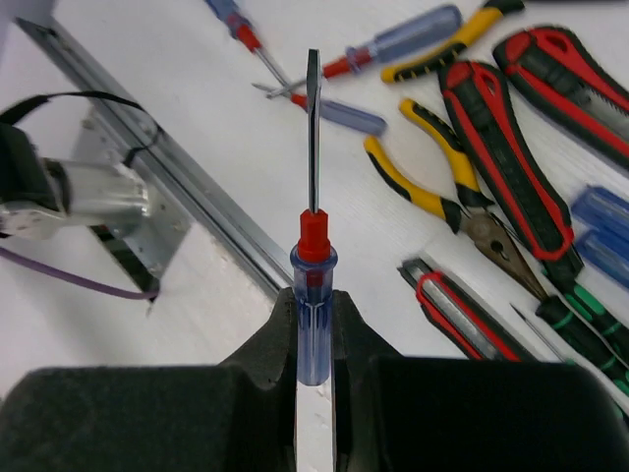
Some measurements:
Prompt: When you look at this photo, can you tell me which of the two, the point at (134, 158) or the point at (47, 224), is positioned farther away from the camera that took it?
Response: The point at (134, 158) is the farther one.

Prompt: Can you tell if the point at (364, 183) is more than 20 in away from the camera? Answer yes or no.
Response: no

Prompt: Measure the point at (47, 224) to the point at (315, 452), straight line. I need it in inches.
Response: Estimated: 12.0 in.

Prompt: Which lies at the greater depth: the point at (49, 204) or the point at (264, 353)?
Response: That would be the point at (49, 204).

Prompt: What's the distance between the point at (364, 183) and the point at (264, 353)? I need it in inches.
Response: approx 9.2 in

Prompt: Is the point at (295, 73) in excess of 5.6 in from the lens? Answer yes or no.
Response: yes

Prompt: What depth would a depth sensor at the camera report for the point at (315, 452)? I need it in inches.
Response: That's 13.5 in.

